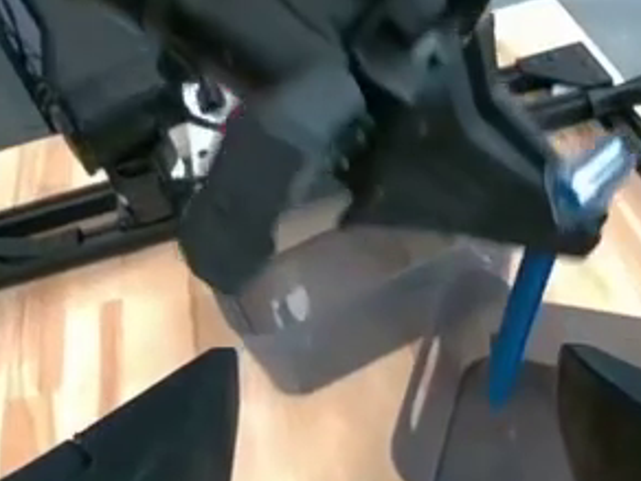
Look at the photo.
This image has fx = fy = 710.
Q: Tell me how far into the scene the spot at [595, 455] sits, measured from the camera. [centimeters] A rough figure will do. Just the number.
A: 9
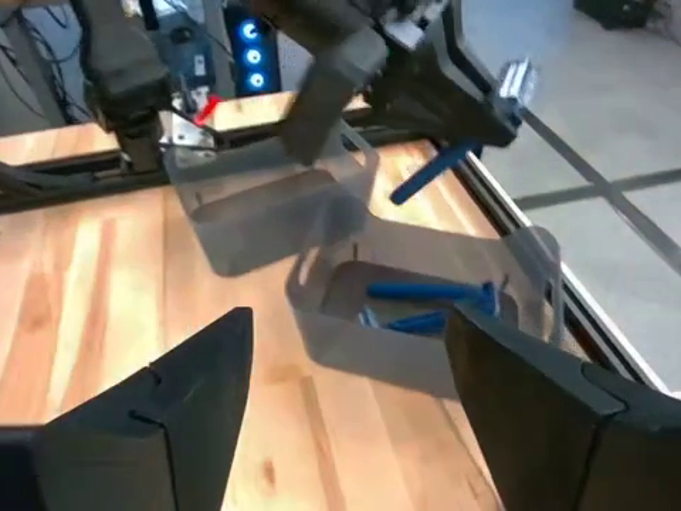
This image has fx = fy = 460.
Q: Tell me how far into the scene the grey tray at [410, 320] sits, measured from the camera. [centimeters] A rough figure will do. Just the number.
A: 42
